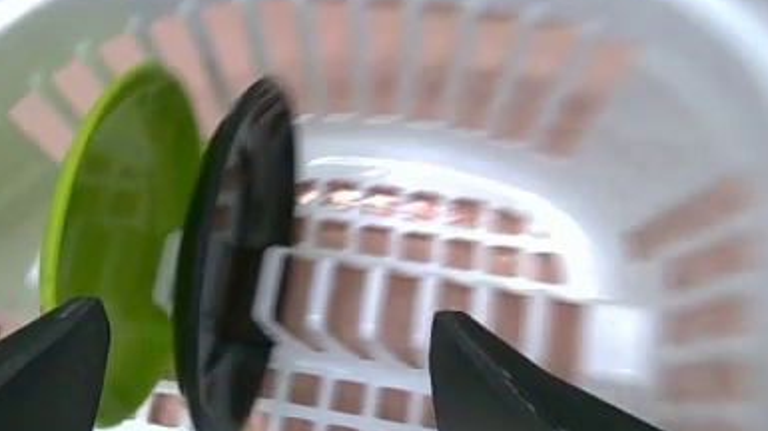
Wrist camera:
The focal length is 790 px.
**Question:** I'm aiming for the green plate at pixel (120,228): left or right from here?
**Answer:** Left

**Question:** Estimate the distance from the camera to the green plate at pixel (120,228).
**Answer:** About 30.9 cm

